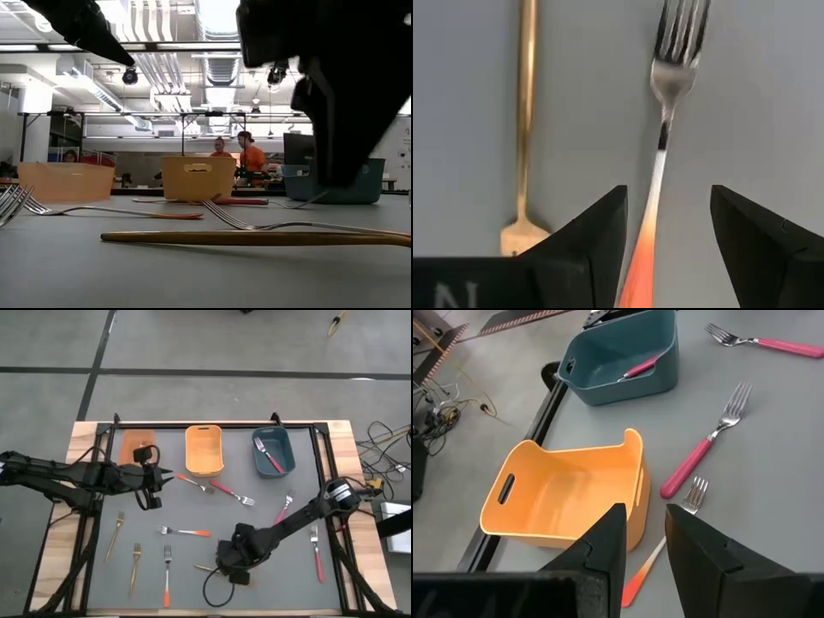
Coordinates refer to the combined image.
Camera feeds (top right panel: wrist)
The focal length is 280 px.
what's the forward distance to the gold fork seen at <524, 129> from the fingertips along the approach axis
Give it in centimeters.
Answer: 3.5 cm.
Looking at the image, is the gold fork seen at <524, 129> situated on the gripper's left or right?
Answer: Left.
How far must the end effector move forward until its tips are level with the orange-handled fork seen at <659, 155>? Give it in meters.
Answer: 0.035 m.
